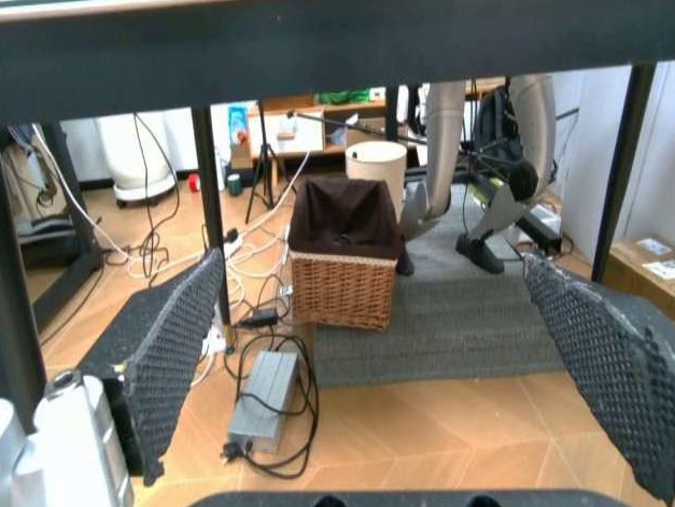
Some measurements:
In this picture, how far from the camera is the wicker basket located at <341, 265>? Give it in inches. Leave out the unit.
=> 38.8
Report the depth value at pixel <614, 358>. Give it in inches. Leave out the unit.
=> 2.8
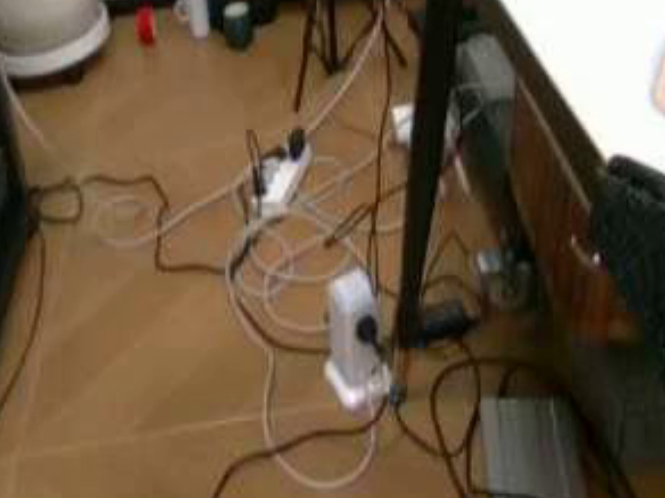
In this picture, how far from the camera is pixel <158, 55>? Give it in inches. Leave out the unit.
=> 92.8
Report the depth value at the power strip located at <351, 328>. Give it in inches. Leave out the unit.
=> 50.0
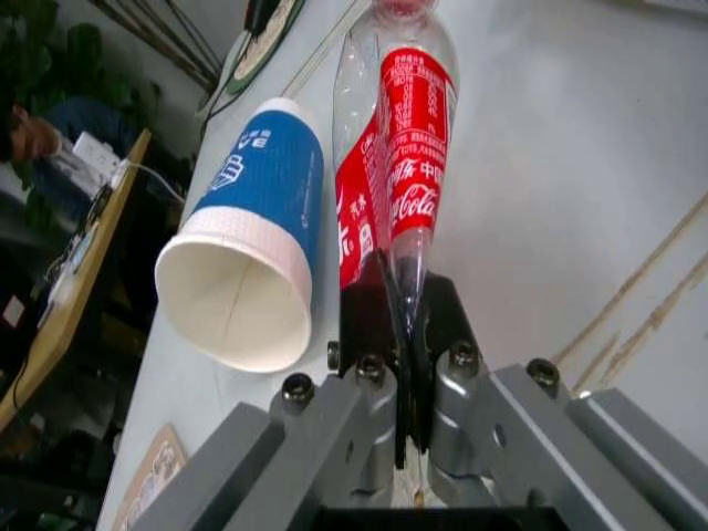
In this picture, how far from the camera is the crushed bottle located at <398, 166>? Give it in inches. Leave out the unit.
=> 5.1
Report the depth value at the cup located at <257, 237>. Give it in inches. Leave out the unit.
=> 6.1
